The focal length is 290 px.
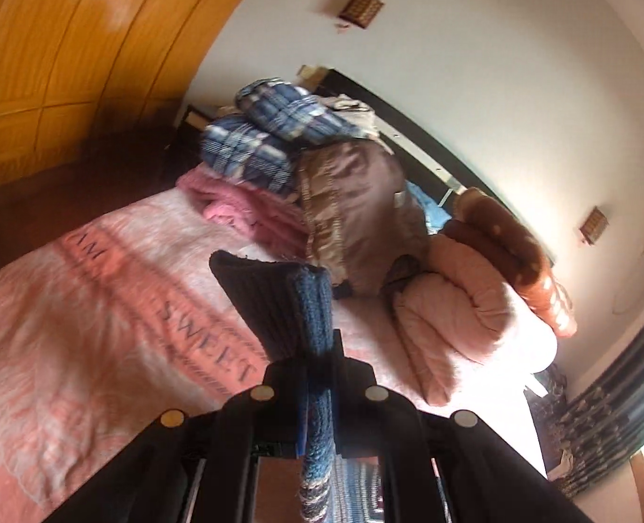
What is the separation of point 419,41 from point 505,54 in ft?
1.904

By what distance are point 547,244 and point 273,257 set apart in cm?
194.3

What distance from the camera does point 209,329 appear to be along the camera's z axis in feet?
1.490

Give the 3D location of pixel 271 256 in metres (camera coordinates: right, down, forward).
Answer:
(-0.130, -0.013, 0.735)

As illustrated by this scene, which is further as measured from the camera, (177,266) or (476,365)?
(476,365)

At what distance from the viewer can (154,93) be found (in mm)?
1360

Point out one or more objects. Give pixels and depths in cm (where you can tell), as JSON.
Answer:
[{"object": "bed", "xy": [82, 313], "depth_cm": 32.3}, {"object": "rolled pink quilt", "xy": [467, 308], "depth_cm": 63.0}, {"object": "shiny brown quilt", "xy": [354, 204], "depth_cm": 67.2}, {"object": "sweater", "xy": [289, 303]}, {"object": "wooden wardrobe", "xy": [58, 54]}]

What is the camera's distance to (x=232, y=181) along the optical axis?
27.96 inches

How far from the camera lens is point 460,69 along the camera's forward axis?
1318mm

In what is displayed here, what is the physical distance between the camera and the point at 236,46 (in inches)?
57.99

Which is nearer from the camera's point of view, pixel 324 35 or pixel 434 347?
pixel 434 347

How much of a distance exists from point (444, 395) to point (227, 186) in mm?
775

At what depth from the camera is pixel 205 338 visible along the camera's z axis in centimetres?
43.7

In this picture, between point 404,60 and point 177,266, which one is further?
point 404,60

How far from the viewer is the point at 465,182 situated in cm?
155.2

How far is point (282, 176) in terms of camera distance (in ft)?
2.168

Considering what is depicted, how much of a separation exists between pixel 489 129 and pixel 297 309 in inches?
73.80

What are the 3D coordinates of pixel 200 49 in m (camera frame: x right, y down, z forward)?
(-0.793, -1.409, 1.411)
